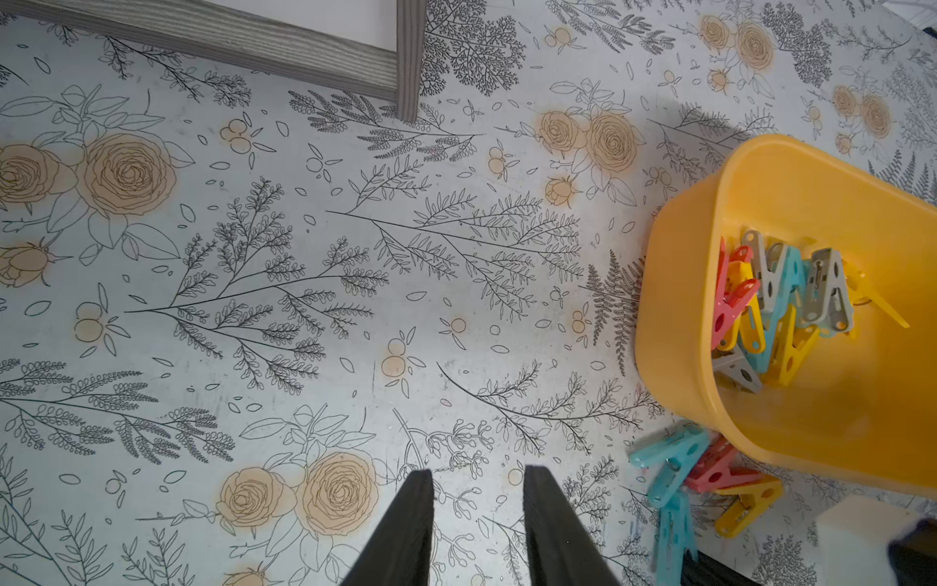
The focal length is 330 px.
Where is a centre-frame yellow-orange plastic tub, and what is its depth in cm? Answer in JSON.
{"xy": [847, 426], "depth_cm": 25.0}
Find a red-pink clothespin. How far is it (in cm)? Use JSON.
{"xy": [730, 300], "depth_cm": 21.3}
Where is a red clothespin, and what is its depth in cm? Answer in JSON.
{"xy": [714, 474], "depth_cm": 21.6}
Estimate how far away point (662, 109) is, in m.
0.242
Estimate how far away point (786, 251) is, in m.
0.244
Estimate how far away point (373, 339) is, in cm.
18.1
